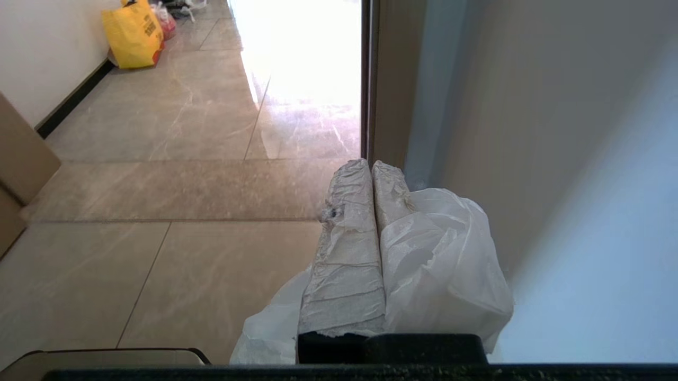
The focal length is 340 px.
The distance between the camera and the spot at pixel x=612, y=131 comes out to 0.26 m.
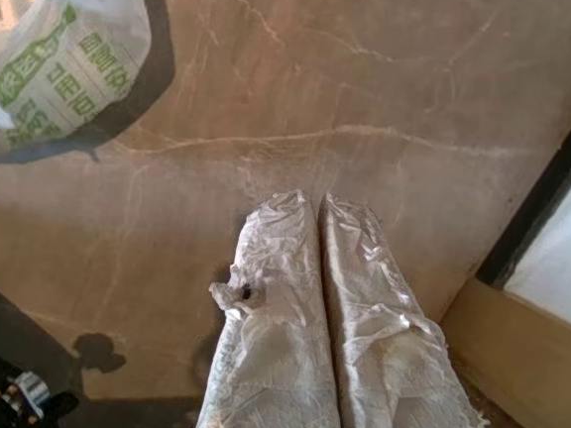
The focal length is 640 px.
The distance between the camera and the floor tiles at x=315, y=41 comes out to 0.61 m.
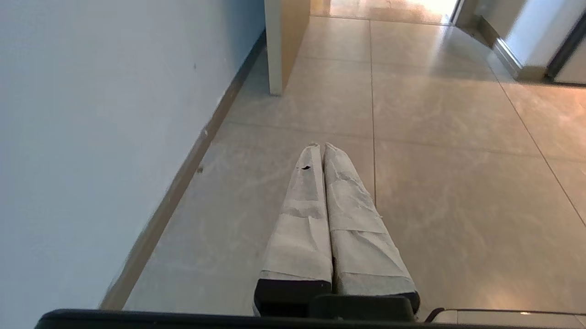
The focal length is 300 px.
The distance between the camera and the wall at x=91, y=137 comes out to 0.58 m.
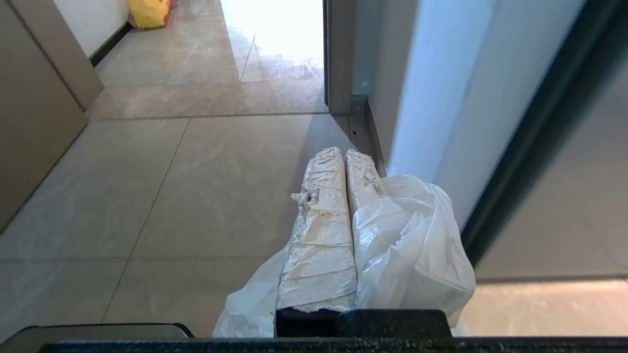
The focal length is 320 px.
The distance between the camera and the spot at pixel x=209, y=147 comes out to 1.15 m.
